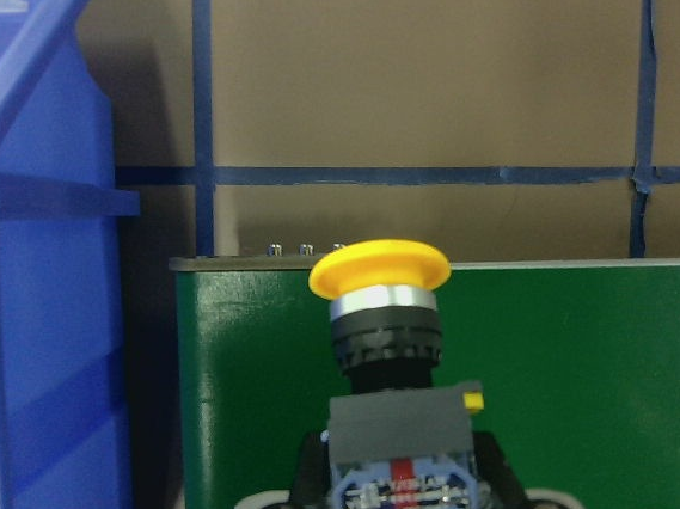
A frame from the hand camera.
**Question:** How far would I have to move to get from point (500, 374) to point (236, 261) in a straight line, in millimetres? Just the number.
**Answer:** 127

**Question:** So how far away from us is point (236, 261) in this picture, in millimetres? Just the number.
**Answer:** 243

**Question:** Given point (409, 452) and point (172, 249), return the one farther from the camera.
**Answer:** point (172, 249)

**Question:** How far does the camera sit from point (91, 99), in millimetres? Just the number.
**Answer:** 275

